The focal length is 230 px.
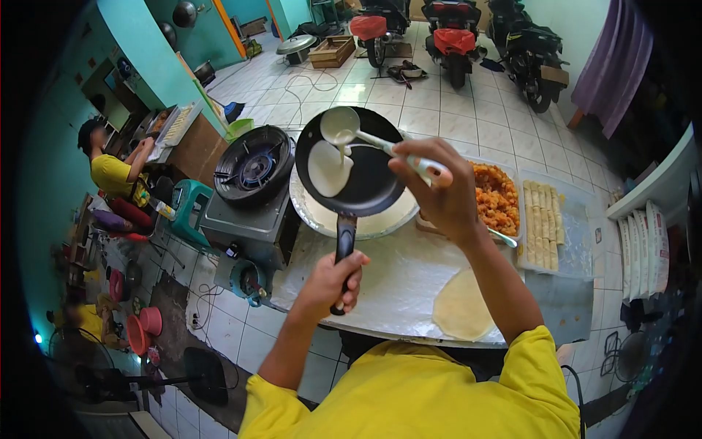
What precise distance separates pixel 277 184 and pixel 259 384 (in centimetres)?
42.7

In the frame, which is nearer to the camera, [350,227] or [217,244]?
[350,227]

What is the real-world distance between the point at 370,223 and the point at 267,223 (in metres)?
0.229

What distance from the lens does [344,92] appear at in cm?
403.0

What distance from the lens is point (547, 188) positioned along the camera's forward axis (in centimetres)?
49.8

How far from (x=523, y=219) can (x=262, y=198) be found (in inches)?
24.87

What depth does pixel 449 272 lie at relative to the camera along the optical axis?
48.7cm

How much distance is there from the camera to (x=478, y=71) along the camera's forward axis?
5.974 ft

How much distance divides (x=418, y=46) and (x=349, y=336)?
10.211ft

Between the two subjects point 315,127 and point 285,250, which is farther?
point 285,250

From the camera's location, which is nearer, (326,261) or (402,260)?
(326,261)

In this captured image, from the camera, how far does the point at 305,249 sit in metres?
0.562

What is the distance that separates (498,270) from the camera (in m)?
0.247

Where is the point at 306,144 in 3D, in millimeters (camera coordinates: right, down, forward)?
(-98, -141, 382)

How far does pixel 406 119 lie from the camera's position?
5.211ft

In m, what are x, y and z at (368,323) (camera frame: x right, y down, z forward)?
(0.017, 0.229, 0.470)

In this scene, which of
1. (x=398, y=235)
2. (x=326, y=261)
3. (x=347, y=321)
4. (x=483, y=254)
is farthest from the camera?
(x=398, y=235)

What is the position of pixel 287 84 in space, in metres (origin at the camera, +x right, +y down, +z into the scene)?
(-0.804, -1.493, 2.023)

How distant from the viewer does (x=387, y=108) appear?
1.662 meters

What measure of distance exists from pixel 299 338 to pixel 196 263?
1.605 meters

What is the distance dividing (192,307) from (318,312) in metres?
1.556

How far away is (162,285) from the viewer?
135.0cm

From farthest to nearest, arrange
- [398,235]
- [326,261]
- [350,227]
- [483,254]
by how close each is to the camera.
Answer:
[398,235]
[350,227]
[326,261]
[483,254]
